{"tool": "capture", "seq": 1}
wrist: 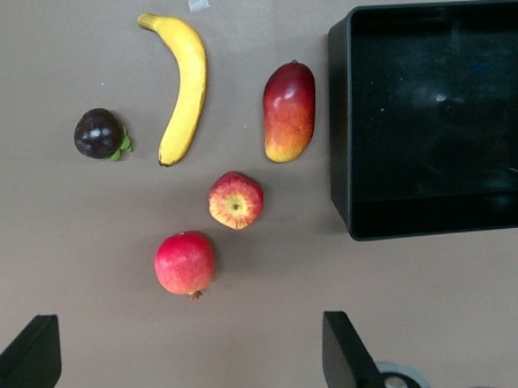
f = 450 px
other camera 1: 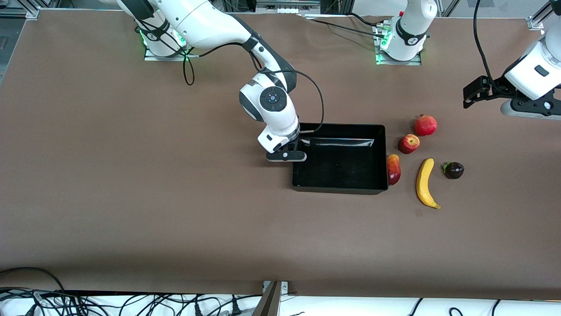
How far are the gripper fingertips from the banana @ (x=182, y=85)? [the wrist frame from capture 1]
The gap between the jaw tips and the banana @ (x=182, y=85) is about 409 millimetres.
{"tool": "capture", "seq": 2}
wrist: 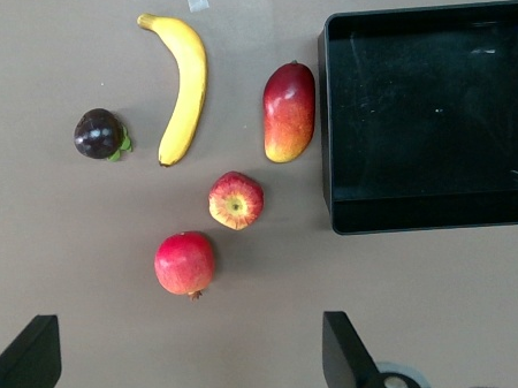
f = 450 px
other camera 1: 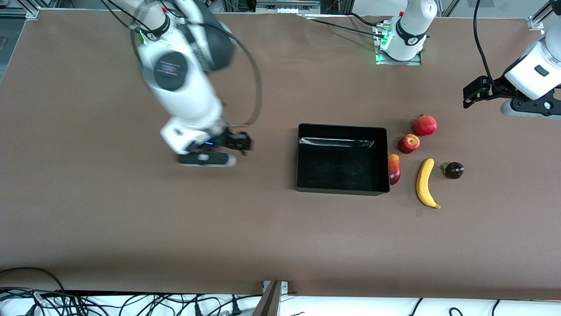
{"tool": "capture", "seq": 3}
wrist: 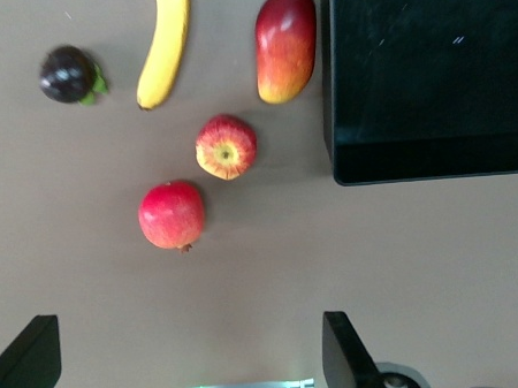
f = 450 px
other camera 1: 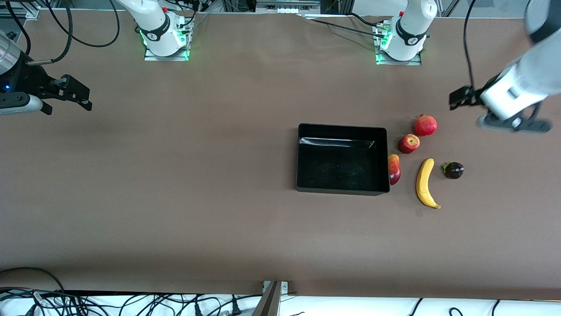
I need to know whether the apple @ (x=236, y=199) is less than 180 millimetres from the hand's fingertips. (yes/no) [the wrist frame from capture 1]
no
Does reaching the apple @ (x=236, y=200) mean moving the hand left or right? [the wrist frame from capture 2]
Relative to my fingers, the apple @ (x=236, y=200) is on my right.
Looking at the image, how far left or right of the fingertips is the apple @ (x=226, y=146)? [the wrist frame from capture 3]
Seen from the wrist camera, the apple @ (x=226, y=146) is offset from the fingertips by 14 millimetres to the right.
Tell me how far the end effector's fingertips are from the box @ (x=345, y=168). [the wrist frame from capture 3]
Distance from the claw tips to the box @ (x=345, y=168) is estimated at 345 millimetres.
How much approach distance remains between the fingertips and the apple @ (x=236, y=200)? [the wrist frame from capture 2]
Projected onto the approach axis, the distance from the fingertips to the apple @ (x=236, y=200) comes to 377 millimetres.
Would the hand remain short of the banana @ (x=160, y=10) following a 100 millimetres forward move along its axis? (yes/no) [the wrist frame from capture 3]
yes
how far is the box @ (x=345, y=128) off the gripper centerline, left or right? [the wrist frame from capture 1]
The TCP must translate sideways to align with the box @ (x=345, y=128), by 146 millimetres to the right.
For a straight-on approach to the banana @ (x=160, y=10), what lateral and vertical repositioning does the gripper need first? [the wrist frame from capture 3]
The lateral and vertical move bringing the gripper in line with the banana @ (x=160, y=10) is 54 millimetres to the left and 184 millimetres up.
